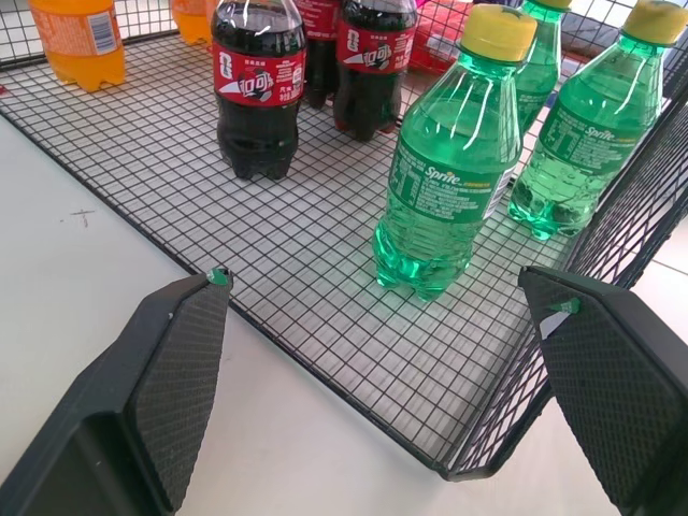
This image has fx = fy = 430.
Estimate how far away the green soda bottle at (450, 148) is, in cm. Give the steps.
Actual size ≈ 5.8 cm
Endpoints: (400, 132), (511, 169)
Apparent size = √((511 − 400)² + (169 − 132)²) = 117 px
Distance = focal length × actual size / apparent size = 430 × 5.8 / 117 = 21.3 cm
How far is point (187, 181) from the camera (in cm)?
32.4
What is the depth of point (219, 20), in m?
0.260
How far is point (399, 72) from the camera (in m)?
0.354
